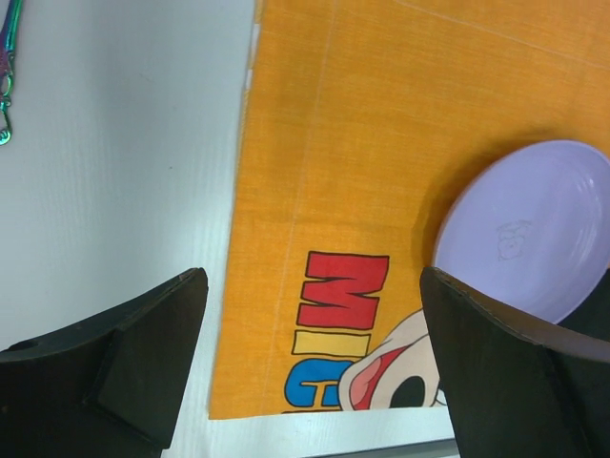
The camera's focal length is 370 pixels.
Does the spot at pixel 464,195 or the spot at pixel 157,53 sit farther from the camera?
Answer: The farther one is the spot at pixel 464,195.
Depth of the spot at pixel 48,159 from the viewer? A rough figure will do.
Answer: It's roughly 9 inches from the lens.
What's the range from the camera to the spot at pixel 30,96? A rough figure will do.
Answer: 9 inches or so.
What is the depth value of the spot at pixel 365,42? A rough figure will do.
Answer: Roughly 10 inches.
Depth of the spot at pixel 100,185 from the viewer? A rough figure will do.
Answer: 10 inches, roughly.
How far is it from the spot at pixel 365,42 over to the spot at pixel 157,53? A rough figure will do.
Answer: About 5 inches apart.
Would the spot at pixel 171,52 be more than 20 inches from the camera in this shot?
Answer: no
